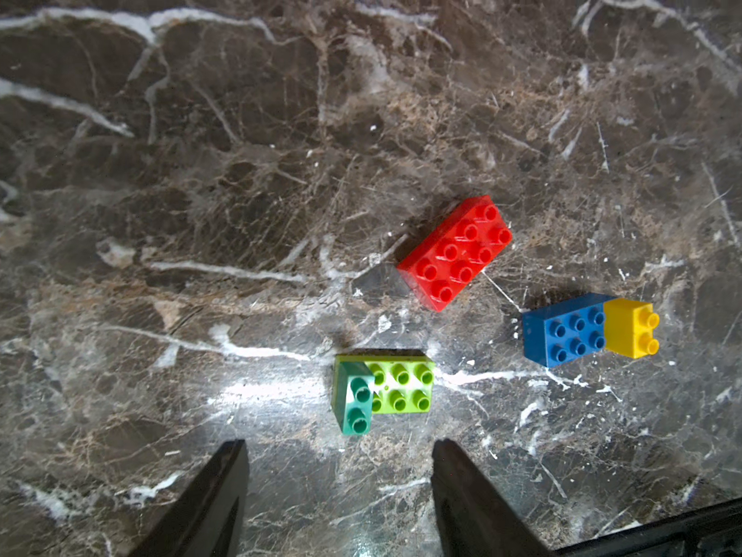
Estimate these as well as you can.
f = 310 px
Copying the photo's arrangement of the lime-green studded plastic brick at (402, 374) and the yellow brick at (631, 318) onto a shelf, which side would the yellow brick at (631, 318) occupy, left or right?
right
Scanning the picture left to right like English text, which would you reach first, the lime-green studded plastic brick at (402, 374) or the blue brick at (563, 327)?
the lime-green studded plastic brick
